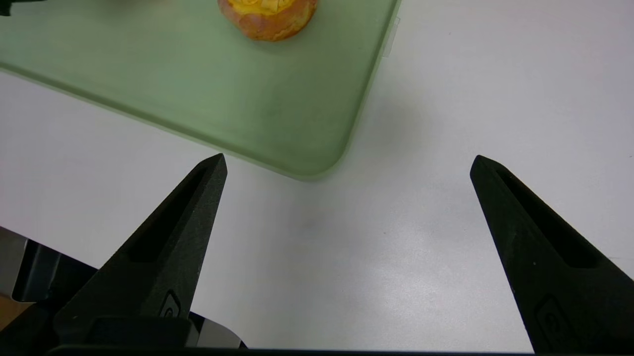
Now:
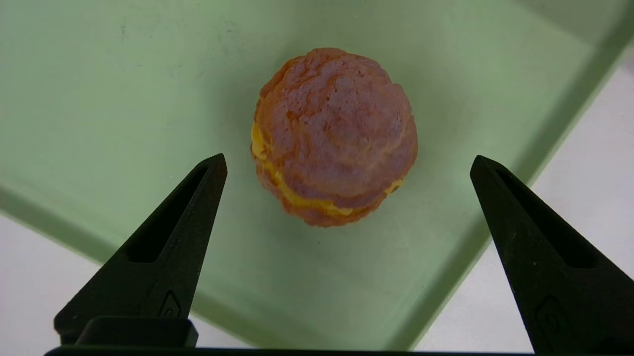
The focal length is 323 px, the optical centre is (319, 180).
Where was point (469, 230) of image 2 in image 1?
[378, 41]
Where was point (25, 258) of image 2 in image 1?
[81, 136]
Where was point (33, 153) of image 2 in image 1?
[87, 57]
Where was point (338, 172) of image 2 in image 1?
out of view
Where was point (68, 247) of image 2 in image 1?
[109, 114]
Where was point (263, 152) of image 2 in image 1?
out of view
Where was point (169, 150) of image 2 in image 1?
[171, 34]
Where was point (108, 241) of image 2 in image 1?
[136, 108]
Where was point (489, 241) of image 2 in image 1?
[393, 44]
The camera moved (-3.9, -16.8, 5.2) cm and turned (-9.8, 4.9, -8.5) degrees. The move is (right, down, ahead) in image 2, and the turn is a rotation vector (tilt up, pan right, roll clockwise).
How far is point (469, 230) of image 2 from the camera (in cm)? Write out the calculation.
In image 1: (378, 41)
Lens distortion: small
Without the rotation = (378, 41) rotated by (9.8, -4.9, 8.5) degrees = (380, -18)
Parallax in y = -18 − 230 = -248 px
Pixels from centre = -18 − 180 = -198 px
Depth = (focal length × move down − pixels from centre × move ahead) ÷ parallax = (323 × (-16.8) − (-198) × 5.2) ÷ (-248) = (-5426.4 − (-1029.6)) ÷ (-248) = -4396.8 ÷ (-248) = 17.7 cm
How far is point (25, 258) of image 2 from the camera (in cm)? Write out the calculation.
In image 1: (81, 136)
Lens distortion: small
Without the rotation = (81, 136) rotated by (9.8, -4.9, 8.5) degrees = (36, 30)
Parallax in y = 30 − 258 = -228 px
Pixels from centre = 30 − 180 = -150 px
Depth = (focal length × move down − pixels from centre × move ahead) ÷ parallax = (323 × (-16.8) − (-150) × 5.2) ÷ (-228) = (-5426.4 − (-780)) ÷ (-228) = -4646.4 ÷ (-228) = 20.4 cm
